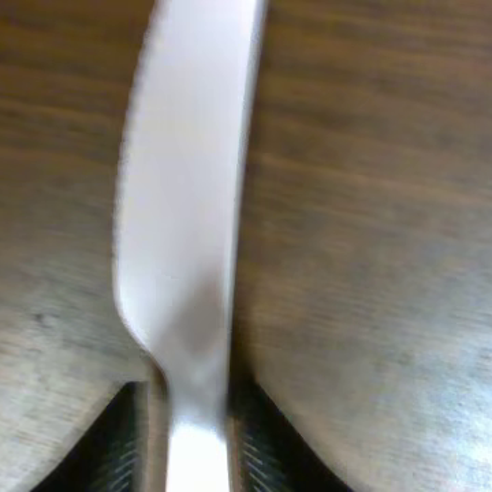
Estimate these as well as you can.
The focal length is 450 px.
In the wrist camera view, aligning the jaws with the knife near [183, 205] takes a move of 1mm left and 44mm up.
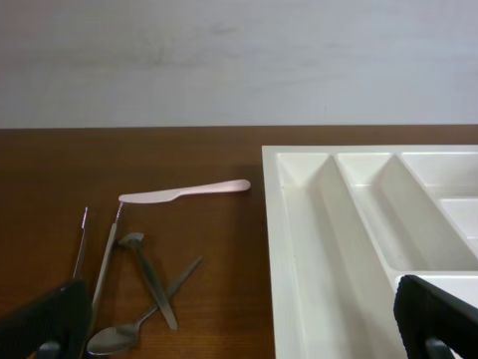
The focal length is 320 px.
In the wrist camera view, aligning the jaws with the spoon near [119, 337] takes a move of 102mm left and 157mm down.
